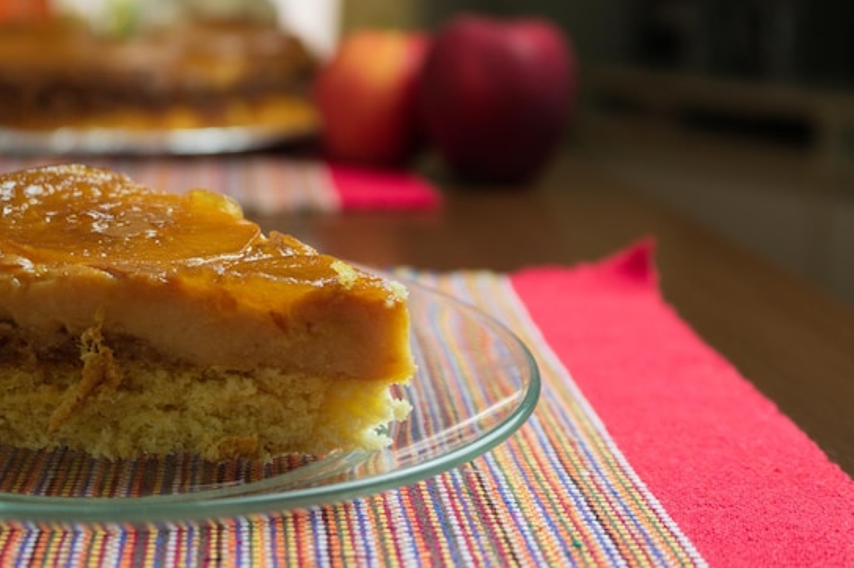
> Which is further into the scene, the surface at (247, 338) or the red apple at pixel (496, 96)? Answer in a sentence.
Seen from the camera, of the surface at (247, 338) and the red apple at pixel (496, 96) the further one is the red apple at pixel (496, 96).
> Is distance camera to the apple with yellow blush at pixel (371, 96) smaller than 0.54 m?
nope
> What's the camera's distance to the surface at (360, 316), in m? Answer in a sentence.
The range from the camera to the surface at (360, 316) is 0.540 m.
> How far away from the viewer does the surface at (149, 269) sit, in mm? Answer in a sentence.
The surface at (149, 269) sits 541 mm from the camera.
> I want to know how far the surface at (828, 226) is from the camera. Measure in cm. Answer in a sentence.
The surface at (828, 226) sits 102.4 cm from the camera.
